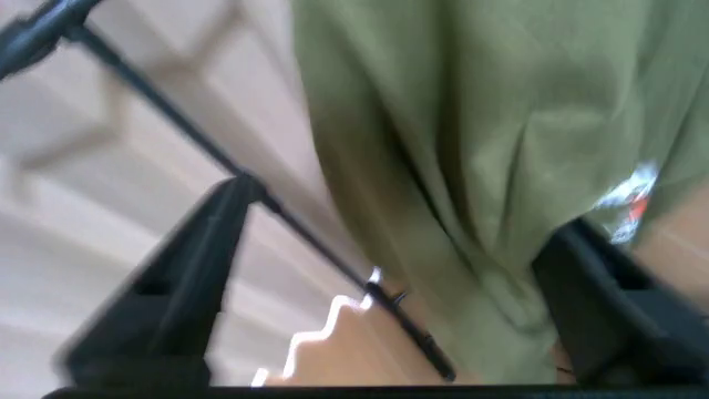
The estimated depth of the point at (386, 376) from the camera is 1129 millimetres.
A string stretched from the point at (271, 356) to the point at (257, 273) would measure 414 millimetres.
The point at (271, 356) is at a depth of 1183 millimetres.
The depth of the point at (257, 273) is 931 millimetres.
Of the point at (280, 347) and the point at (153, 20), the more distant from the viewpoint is the point at (280, 347).
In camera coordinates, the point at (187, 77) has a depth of 612 millimetres.
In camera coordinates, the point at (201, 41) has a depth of 590 millimetres.
